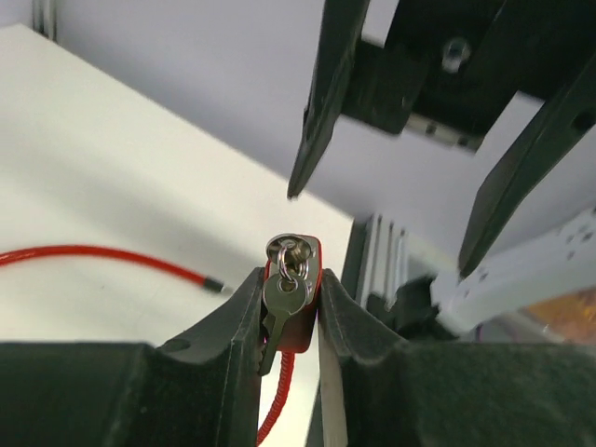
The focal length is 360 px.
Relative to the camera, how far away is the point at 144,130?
0.613 meters

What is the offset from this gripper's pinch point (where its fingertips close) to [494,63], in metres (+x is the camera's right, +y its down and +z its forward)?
(0.097, -0.098, 0.022)

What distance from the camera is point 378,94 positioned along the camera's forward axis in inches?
8.05

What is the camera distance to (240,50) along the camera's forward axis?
2.078 ft

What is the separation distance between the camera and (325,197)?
79.2 cm

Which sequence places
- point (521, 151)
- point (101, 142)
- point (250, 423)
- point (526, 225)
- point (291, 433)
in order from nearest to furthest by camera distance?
point (250, 423) → point (521, 151) → point (291, 433) → point (101, 142) → point (526, 225)

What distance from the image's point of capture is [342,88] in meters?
0.178

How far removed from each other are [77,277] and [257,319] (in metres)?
0.397

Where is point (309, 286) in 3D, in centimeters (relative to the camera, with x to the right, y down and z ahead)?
(0.3, 1.9, 12.1)

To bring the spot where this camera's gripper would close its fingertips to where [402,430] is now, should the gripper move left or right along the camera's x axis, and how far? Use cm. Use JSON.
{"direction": "right", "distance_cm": 1.6}

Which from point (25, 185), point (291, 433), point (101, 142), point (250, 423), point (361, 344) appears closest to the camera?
point (361, 344)

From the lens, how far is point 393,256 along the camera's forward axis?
2.370 ft

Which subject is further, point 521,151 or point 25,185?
point 25,185

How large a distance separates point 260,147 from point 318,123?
594 millimetres

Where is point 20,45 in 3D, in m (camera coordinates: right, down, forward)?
(-0.468, -0.306, 0.598)

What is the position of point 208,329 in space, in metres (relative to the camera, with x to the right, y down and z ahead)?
(-0.021, 0.023, 0.083)

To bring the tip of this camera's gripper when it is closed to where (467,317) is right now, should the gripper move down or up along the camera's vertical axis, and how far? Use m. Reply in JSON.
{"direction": "down", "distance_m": 0.085}

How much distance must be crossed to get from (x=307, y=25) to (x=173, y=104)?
319 mm

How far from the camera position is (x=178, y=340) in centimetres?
7.5

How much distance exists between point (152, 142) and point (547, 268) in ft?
1.915

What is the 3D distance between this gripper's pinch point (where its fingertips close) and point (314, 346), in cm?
39.1

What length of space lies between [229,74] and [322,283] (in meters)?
0.638

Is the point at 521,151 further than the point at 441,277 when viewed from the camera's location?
No

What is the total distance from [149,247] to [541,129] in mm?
455

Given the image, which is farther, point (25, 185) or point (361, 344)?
point (25, 185)

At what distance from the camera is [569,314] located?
758mm

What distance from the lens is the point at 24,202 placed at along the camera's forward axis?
1.444 ft
